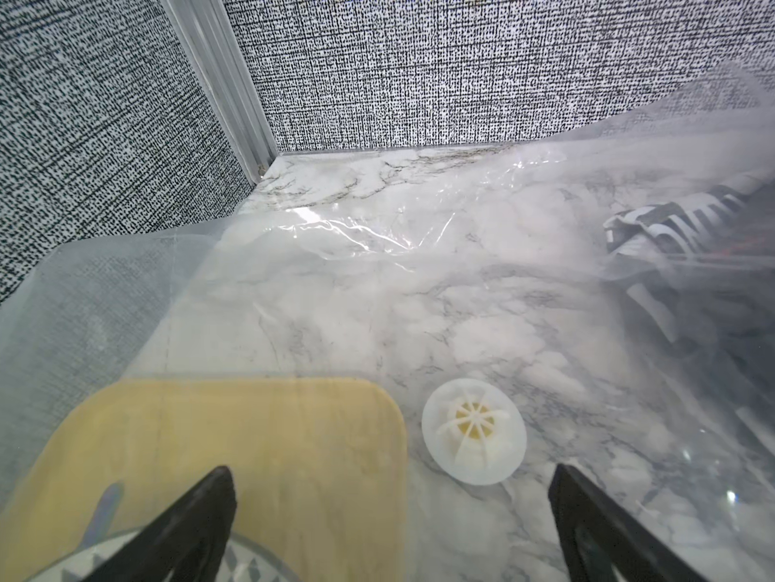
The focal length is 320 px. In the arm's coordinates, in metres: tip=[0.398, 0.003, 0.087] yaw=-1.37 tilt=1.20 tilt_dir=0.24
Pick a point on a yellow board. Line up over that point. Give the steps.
Yellow board: at (215, 454)
Spot straight below the gripper: (407, 526)
Offset right in the picture ≈ -0.108 m
Offset up in the picture ≈ 0.034 m
Picture right, in the arm's axes = (cos(yaw), sin(yaw)) = (cos(-1.37), sin(-1.37)) = (0.199, -0.980)
Picture up, in the arm's axes = (-sin(yaw), cos(yaw)) = (0.980, 0.199)
Move = offset right · picture right + offset up · picture up = -0.108 · (0.199, -0.980) + 0.034 · (0.980, 0.199) = (0.012, 0.113) m
Goal = tip + move = (0.398, 0.003) + (0.012, 0.113) = (0.410, 0.116) m
Distance to move = √(0.012² + 0.113²) = 0.114 m
Lined up before moving (within 0.02 m)? 0.114 ≥ 0.02, so no
